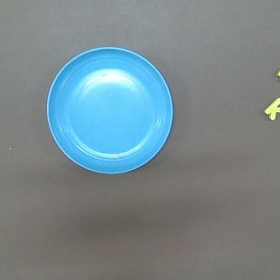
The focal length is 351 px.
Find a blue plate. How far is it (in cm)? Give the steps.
Position in the image: (110, 111)
Edges: (46, 110), (173, 110)
Size in pixels = 173 - 46 = 127 px
Real size ≈ 20.1 cm
Distance = focal length × real size / size in pixels = 351 × 20.1 / 127 = 55.6 cm
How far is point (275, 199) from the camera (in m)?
0.622
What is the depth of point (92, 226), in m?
0.627
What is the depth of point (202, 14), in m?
0.541
